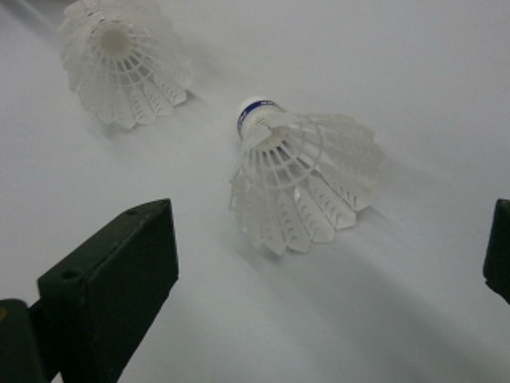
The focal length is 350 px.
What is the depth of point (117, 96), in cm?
21.4
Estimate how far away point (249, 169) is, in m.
0.17
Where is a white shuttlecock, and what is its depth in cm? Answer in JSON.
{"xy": [305, 176], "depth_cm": 17.2}
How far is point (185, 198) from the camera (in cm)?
17.6
